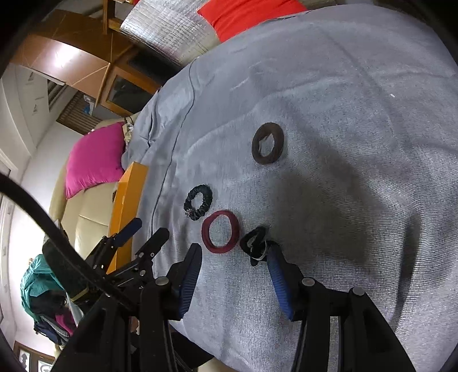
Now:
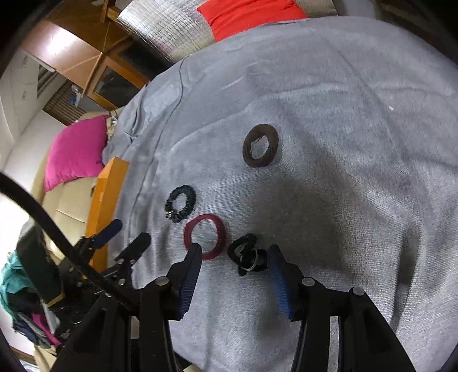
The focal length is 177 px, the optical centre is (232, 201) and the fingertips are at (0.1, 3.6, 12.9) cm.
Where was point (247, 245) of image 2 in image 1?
[258, 237]
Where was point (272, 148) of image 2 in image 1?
[278, 145]
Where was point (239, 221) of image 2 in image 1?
[251, 216]
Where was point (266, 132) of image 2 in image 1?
[272, 131]
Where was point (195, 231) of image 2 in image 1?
[212, 227]
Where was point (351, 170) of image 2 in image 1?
[353, 161]
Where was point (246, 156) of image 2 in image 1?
[255, 155]
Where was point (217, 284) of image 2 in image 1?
[232, 275]
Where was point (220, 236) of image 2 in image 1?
[234, 231]
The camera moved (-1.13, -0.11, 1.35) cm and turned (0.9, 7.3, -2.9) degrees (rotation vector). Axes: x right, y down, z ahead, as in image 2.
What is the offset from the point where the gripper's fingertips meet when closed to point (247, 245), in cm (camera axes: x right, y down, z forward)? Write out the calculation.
Same point in image 1: (258, 237)
Lens distortion: small
Corrected for the turn = (258, 237) rotated by (-0.9, -7.3, 2.9) degrees = (233, 240)
Parallax in x = 233 - 247 = -14 px
Pixels from centre = 233 - 232 = 1 px
Depth = (focal length * move right - pixels from centre * move ahead) / parallax = (177 * (-1.13) - 1 * 1.35) / (-14) = (-200.01 - 1.35) / (-14) = -201.36 / (-14) = 14.4 cm
Right of the camera = (x - centre x) * depth / focal length = (247 - 232) * 14.4 / 177 = 1.2 cm
Down from the camera = (y - centre y) * depth / focal length = (245 - 201) * 14.4 / 177 = 3.6 cm
From the fingertips = (right, down, depth) - fingertips = (1.2, 3.6, 14.4) - (0.1, 3.6, 12.9) = (1.1, 0.0, 1.5) cm
Between the fingers? maybe
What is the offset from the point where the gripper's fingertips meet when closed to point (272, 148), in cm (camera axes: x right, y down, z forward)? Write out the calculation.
Same point in image 1: (278, 145)
Lens distortion: small
Corrected for the turn = (278, 145) rotated by (-0.9, -7.3, 2.9) degrees = (257, 151)
Parallax in x = 257 - 272 = -15 px
Pixels from centre = 257 - 232 = 25 px
Depth = (focal length * move right - pixels from centre * move ahead) / parallax = (177 * (-1.13) - 25 * 1.35) / (-15) = (-200.01 - 33.75) / (-15) = -233.76 / (-15) = 15.6 cm
Right of the camera ≈ 3.8 cm
Down from the camera ≈ -5.0 cm
From the fingertips = (right, down, depth) - fingertips = (3.8, -5.0, 15.6) - (0.1, 3.6, 12.9) = (3.7, -8.6, 2.7) cm
Between the fingers? no
